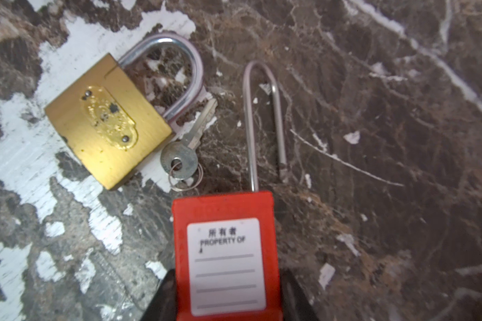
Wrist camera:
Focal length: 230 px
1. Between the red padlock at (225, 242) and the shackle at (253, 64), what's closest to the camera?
The red padlock is nearer the lens.
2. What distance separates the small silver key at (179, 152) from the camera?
11.9 cm or so.
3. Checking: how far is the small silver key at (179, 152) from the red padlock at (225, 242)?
My estimate is 5.2 cm.
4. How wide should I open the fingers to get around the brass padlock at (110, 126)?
Just about 4.7 cm.
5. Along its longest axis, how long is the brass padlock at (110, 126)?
Somewhere around 7.1 cm.
